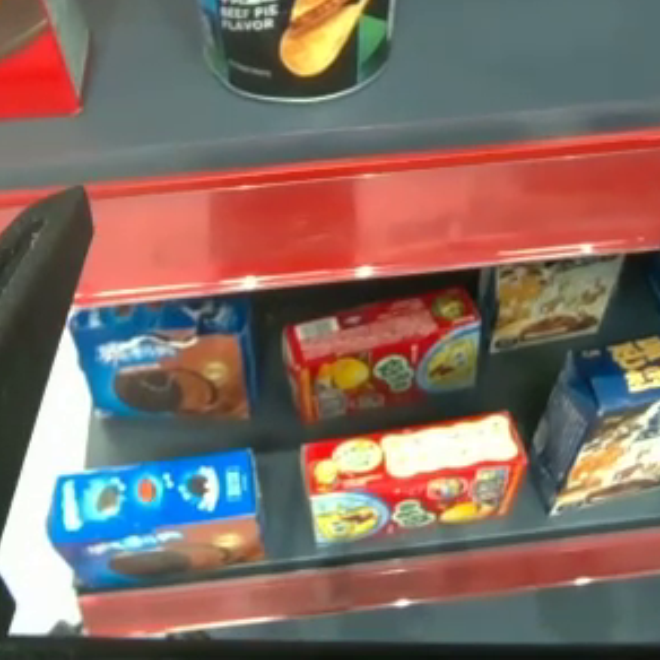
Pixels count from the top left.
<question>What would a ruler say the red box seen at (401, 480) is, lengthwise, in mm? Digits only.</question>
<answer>140</answer>
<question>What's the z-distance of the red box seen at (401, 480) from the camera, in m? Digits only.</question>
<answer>0.472</answer>
